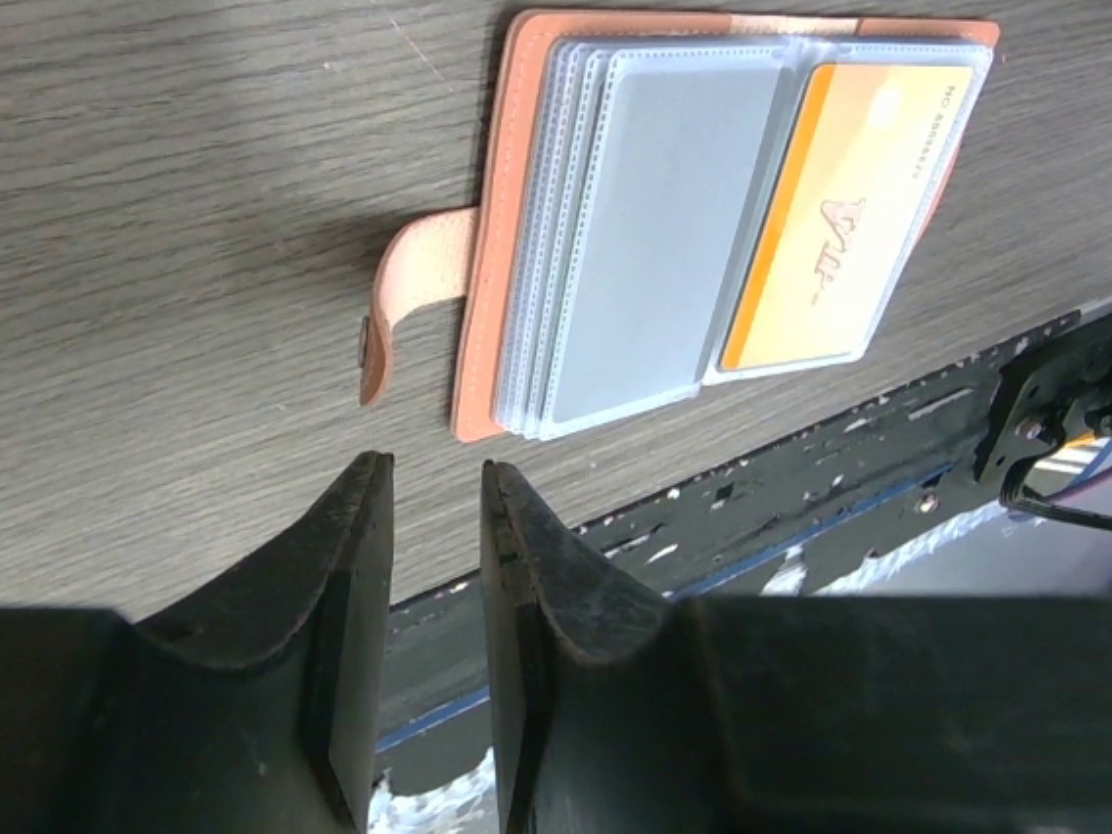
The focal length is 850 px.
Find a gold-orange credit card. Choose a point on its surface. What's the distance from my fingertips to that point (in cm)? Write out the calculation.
Where the fingertips would meet: at (432, 471), depth ≈ 14.9 cm
Gold-orange credit card: at (864, 167), depth ≈ 21.9 cm
Forward = object depth - fingertip depth = 21.9 - 14.9 = 7.0 cm
Right of the fingertips ≈ 11.1 cm
Down from the fingertips ≈ -7.0 cm
Straight-line distance = √(forward² + right² + down²) = √(7.0² + 11.1² + (-7.0)²) = 14.9 cm
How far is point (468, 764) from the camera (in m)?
0.312
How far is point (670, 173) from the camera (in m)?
0.189
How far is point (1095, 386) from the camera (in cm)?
38.1
